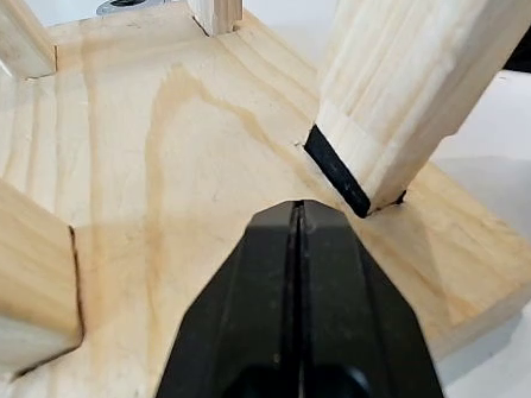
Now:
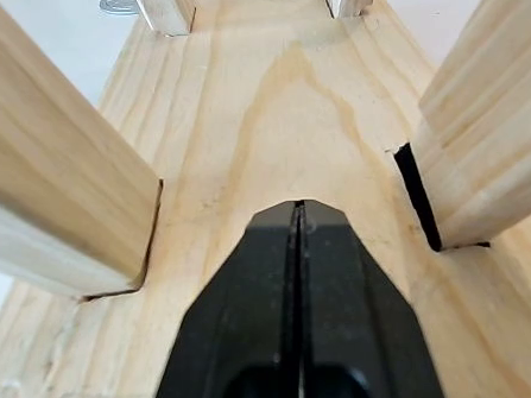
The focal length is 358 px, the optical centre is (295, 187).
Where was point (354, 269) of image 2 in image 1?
on the gripper
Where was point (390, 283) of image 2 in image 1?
on the gripper
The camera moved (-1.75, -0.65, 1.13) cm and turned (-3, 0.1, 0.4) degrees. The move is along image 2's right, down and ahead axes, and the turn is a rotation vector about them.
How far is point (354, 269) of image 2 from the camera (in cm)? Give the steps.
Same point in image 1: it moves with the camera, so can't triangulate
Estimated depth: about 6.6 cm
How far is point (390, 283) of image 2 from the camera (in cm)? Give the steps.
Same point in image 1: it moves with the camera, so can't triangulate
Estimated depth: about 6.5 cm
